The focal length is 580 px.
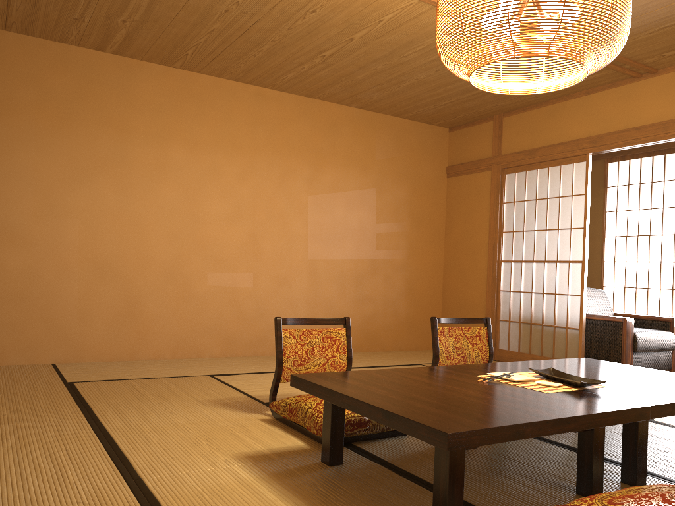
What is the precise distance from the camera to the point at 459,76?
272 centimetres

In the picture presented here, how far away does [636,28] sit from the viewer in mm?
3855

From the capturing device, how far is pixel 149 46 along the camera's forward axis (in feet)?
14.9

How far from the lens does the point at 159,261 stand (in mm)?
4958

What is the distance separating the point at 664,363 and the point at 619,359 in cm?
61

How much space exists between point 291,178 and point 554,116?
2.51 meters

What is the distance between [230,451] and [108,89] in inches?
135

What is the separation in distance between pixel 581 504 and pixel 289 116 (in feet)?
14.9

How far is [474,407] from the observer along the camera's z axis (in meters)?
2.01

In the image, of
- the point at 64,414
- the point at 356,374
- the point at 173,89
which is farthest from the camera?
the point at 173,89

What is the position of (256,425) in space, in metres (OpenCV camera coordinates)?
(-0.42, 0.83, 3.00)

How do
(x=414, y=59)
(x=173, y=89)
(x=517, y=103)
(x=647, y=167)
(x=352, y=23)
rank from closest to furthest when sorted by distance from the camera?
1. (x=352, y=23)
2. (x=414, y=59)
3. (x=173, y=89)
4. (x=517, y=103)
5. (x=647, y=167)

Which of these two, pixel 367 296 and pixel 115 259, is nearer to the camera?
pixel 115 259

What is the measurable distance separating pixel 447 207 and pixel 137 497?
5.18 meters

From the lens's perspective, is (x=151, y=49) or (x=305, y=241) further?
(x=305, y=241)

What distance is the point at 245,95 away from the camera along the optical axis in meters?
5.35

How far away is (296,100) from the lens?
562 cm

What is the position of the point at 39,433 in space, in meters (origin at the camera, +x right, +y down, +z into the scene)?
(-1.37, 0.78, 2.69)

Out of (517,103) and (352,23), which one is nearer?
(352,23)

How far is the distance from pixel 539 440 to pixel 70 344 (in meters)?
3.54

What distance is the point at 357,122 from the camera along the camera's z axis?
5.98 meters

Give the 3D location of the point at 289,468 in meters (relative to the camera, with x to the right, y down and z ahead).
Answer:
(-0.19, 0.82, 2.37)

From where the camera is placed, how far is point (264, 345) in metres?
5.47
